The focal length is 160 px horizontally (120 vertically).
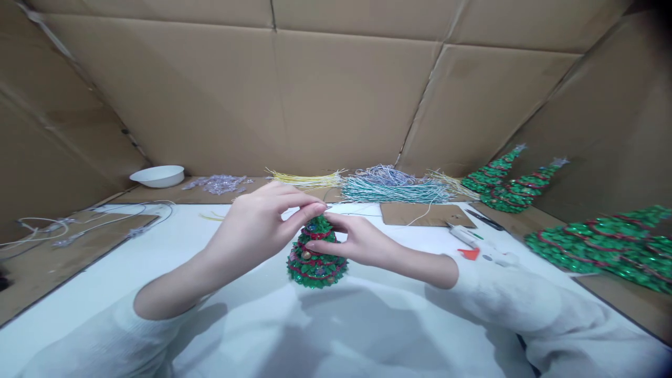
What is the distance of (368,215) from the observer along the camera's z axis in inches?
16.30

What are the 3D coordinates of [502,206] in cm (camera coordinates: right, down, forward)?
(45.5, 5.9, 44.3)

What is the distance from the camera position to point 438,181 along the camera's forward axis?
0.547 metres

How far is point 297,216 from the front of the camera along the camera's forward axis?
15.7 centimetres

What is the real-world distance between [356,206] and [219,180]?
1.447 ft

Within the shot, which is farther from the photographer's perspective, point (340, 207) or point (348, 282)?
point (340, 207)

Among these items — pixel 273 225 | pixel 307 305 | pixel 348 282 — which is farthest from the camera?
pixel 348 282

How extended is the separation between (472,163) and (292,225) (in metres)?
0.722

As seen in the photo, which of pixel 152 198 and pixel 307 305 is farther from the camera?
pixel 152 198

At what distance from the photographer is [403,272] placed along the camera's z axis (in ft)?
0.558

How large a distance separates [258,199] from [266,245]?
49 millimetres

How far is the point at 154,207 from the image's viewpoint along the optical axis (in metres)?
0.406

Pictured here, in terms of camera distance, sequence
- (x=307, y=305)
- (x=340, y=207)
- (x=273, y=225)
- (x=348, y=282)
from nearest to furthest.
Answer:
(x=273, y=225)
(x=307, y=305)
(x=348, y=282)
(x=340, y=207)

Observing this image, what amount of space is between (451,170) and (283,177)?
60.9 cm

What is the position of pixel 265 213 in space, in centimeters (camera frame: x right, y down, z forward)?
(-5.3, 2.4, 12.7)

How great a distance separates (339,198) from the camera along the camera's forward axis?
46.2cm

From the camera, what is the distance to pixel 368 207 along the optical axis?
44.1 cm

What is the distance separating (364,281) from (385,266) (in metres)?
0.133

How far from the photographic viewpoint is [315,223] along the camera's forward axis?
7.56 inches

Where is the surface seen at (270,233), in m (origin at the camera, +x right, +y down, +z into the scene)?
(-0.050, 0.045, 0.130)

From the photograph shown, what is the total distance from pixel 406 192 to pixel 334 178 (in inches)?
8.92

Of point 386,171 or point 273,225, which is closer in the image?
point 273,225

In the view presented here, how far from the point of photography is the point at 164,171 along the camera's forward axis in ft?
1.612
